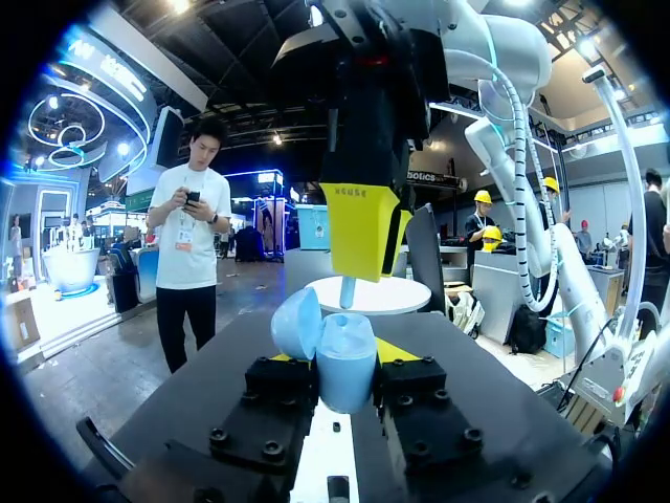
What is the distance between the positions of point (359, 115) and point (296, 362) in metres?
0.102

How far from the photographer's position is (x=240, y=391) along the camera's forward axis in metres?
0.295

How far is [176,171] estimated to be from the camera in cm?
71.1

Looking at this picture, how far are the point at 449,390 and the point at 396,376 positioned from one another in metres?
0.338

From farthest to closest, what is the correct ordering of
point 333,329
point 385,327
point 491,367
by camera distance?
point 385,327 > point 491,367 > point 333,329

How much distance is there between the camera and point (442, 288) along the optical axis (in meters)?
0.953

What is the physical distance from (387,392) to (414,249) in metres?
1.384

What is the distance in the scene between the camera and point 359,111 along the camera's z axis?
7.1 centimetres

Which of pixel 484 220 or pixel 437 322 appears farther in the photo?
pixel 484 220

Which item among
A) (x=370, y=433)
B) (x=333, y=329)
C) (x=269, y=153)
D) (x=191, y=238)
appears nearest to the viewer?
(x=333, y=329)

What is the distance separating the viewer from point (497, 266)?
5.640ft

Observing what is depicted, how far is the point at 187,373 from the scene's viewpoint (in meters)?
0.304

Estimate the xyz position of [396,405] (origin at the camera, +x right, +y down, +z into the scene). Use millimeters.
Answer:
(18, 51, 63)

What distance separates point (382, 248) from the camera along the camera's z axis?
8.2 cm

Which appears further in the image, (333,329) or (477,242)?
(477,242)

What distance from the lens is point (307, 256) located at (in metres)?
1.478

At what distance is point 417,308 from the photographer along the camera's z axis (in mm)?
907

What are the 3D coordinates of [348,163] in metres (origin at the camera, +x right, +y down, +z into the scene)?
(0.001, -0.032, 0.072)

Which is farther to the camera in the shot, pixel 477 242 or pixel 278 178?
pixel 278 178

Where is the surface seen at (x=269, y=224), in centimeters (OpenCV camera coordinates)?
(-208.3, -87.7, 581.0)

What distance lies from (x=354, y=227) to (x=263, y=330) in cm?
57.0

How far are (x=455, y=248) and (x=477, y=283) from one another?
1.977 feet

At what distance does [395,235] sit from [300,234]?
4.871 feet
